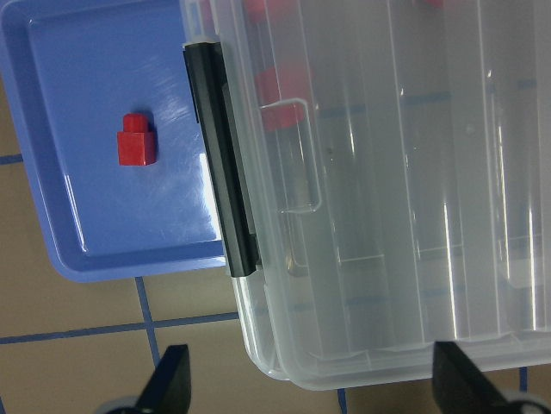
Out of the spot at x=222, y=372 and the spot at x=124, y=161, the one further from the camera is the spot at x=222, y=372.
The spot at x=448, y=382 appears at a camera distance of 13 cm.
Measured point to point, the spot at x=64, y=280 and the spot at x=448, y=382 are 51 cm apart.
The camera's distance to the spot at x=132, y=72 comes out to 45 cm.
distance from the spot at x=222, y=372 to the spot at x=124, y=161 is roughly 30 cm
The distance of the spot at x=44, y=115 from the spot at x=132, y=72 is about 12 cm.
